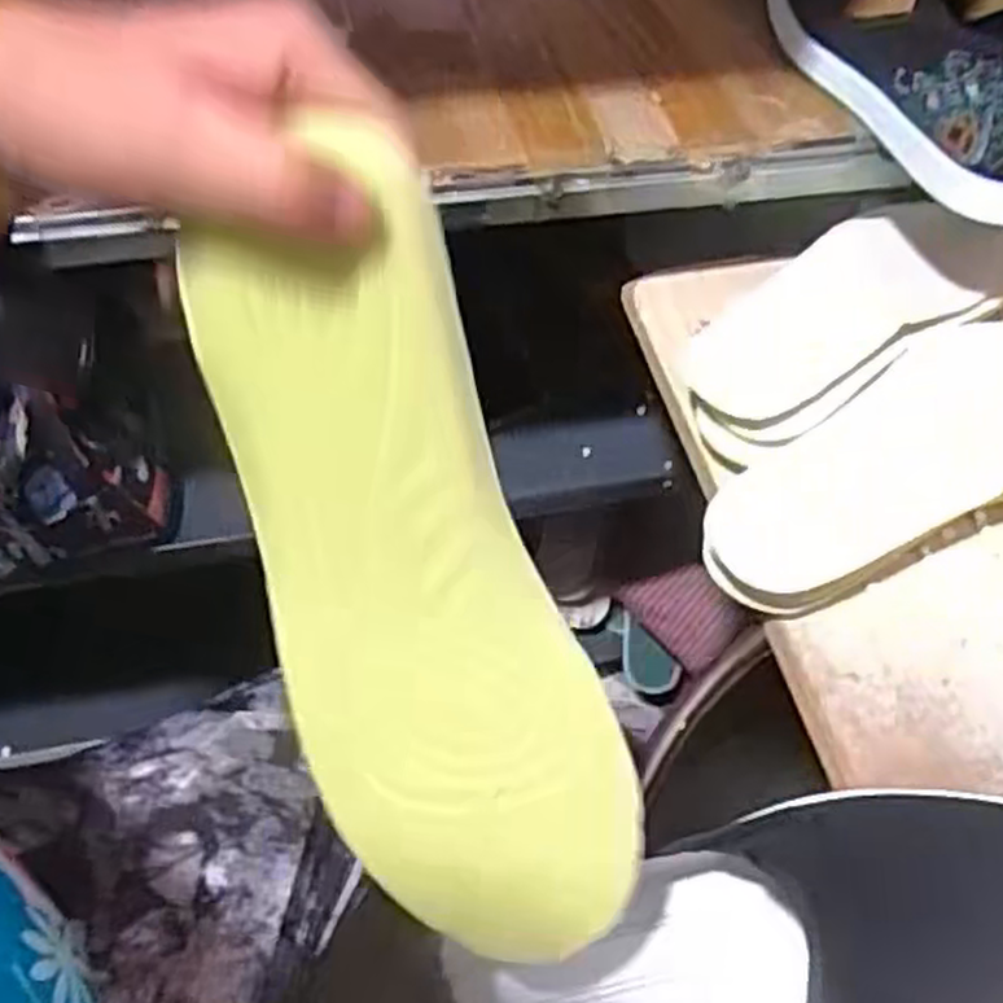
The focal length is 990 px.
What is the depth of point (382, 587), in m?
0.269
